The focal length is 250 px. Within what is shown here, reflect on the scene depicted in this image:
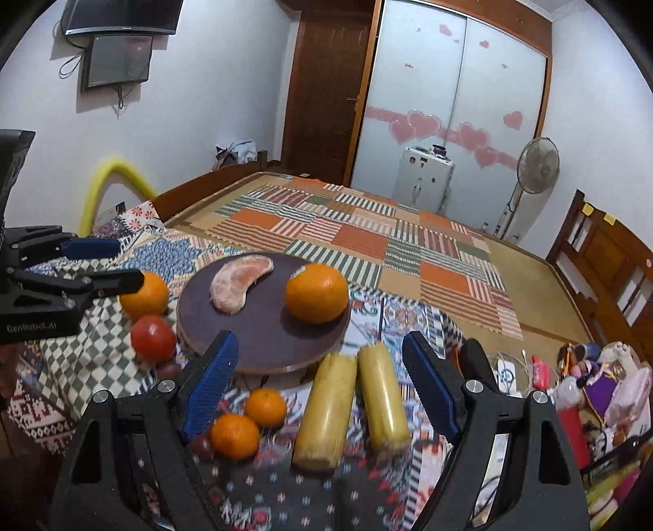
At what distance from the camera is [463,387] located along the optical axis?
0.071m

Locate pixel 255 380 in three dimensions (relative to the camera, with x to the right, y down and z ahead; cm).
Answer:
(-6.0, 10.3, 21.7)

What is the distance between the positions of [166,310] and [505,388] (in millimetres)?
656

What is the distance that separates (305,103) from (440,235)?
223.2 centimetres

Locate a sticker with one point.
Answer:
[298,271]

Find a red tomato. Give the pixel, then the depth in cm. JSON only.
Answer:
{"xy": [152, 336], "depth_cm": 18.9}

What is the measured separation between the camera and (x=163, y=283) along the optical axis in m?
0.250

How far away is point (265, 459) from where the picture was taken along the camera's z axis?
0.156m

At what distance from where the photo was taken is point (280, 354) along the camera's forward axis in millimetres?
231

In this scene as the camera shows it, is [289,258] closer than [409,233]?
Yes

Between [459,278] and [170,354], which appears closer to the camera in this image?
[170,354]

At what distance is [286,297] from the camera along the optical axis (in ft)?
0.857

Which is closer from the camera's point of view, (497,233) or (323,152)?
(497,233)

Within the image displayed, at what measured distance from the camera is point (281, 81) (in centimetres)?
222.0

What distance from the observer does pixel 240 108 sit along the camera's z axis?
71.39 inches

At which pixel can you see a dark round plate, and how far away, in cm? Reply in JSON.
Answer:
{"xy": [261, 339], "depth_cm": 25.0}

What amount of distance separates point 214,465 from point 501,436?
50.3 centimetres

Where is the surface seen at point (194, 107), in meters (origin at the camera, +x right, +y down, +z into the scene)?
(-0.862, -1.128, 1.310)

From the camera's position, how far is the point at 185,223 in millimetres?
808

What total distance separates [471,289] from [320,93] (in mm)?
2507
